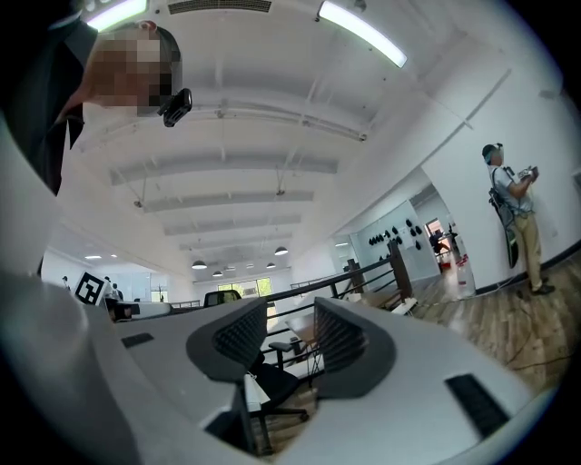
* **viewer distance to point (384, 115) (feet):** 6.1
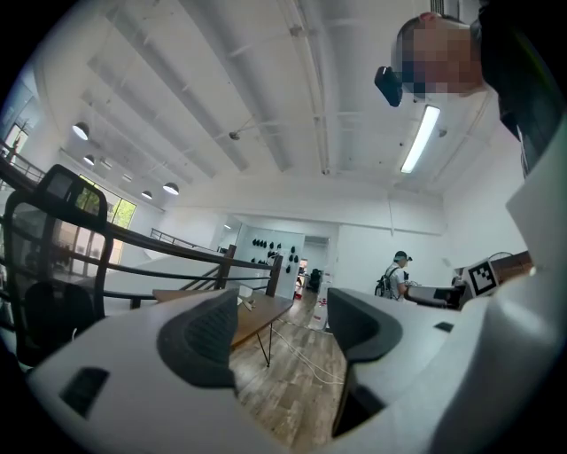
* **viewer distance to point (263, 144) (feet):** 9.0
